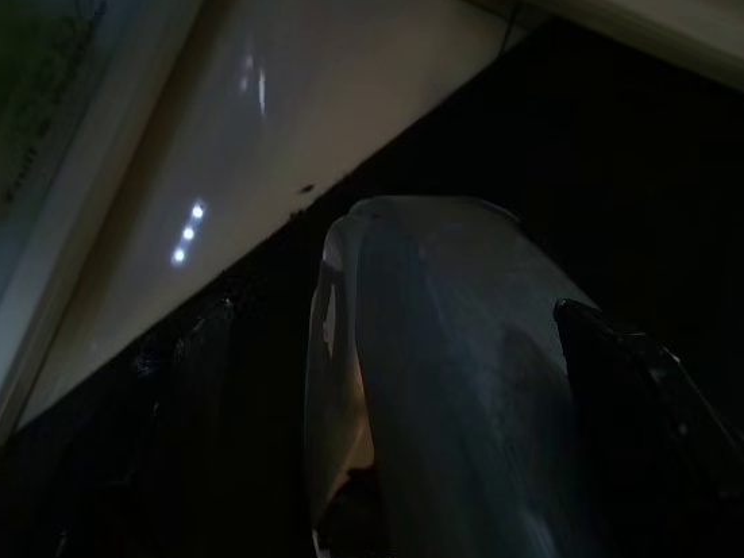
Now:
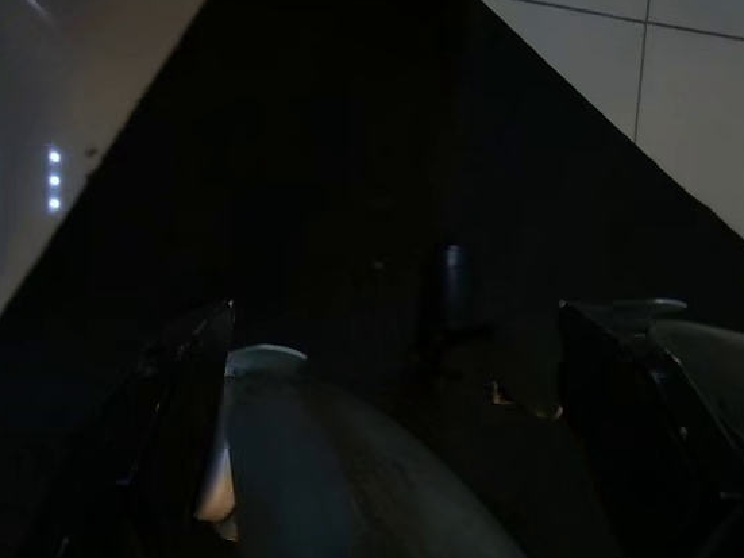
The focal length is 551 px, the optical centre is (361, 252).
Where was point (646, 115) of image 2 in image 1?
out of view
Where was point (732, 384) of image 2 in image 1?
on the gripper
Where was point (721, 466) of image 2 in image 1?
on the gripper
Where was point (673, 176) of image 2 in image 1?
out of view
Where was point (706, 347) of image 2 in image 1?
on the gripper
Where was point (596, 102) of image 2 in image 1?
out of view
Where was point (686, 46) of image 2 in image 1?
out of view
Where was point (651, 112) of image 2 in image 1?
out of view
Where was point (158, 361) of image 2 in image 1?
on the gripper
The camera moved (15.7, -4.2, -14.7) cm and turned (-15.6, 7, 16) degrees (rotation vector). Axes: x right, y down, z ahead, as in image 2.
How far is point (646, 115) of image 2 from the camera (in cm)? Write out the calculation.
In image 1: out of view, so can't triangulate
Depth: about 80.6 cm
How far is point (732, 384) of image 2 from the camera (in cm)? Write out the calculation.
In image 1: it moves with the camera, so can't triangulate
Depth: about 8.1 cm
